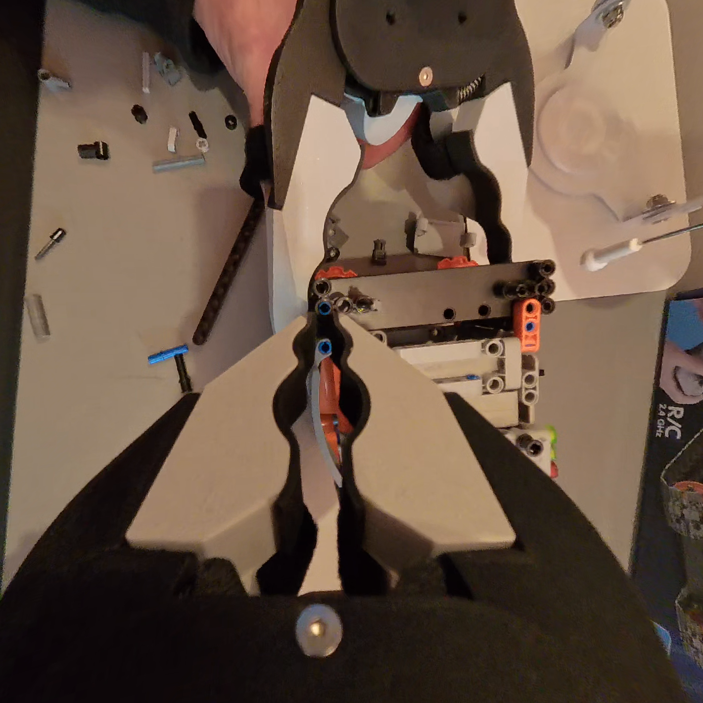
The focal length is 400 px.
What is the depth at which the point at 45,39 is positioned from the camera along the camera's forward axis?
22.8cm

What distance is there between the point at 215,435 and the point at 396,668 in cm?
5.1

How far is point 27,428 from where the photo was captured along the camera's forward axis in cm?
22.3

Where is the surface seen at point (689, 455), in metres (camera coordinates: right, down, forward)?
(0.217, 0.068, 0.276)

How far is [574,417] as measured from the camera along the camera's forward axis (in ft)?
0.968

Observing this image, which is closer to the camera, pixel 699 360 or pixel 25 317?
pixel 25 317

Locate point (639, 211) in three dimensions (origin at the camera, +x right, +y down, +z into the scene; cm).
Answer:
(20.0, -9.8, 29.9)

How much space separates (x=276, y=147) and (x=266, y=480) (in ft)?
0.396

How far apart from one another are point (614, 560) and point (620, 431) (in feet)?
0.928

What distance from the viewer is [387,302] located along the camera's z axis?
17.3 centimetres

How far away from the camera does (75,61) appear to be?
0.232 m

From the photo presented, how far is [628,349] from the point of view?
30.4 centimetres

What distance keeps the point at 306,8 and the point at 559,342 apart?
252 mm

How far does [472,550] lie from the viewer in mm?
64

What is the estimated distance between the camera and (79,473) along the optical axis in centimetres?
22.9

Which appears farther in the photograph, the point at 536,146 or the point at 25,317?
the point at 536,146

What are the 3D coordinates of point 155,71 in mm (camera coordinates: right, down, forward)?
(-124, -174, 241)

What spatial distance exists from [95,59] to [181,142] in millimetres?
69

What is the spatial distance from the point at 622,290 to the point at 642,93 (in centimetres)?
14.0

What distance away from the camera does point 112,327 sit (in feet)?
0.769
